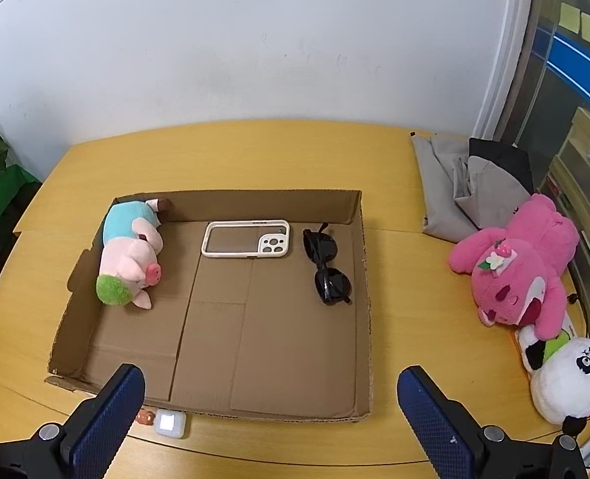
Given the pig @ column 128, row 260 and the case @ column 245, row 238, return the one closer to the camera.
Answer: the pig
distance from the pig @ column 128, row 260 to the case @ column 245, row 238? Report lengths in mm.
Answer: 210 mm
Tell me the distance between the camera and the point at column 103, row 467. Report lengths in mm.
Answer: 58 mm
